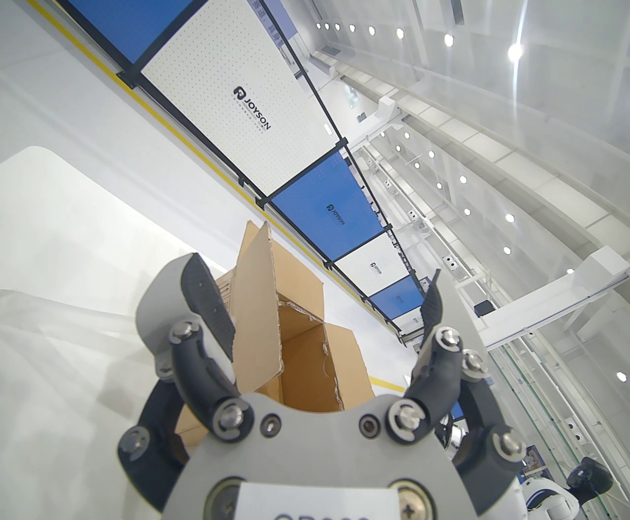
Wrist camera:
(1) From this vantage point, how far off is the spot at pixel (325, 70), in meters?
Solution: Roughly 6.789 m.
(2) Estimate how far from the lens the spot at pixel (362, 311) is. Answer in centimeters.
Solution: Roughly 407.4 cm.
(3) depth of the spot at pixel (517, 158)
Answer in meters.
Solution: 4.913 m from the camera.
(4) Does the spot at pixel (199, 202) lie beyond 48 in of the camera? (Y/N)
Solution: Y
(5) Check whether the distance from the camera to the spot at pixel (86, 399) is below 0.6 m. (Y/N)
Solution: Y
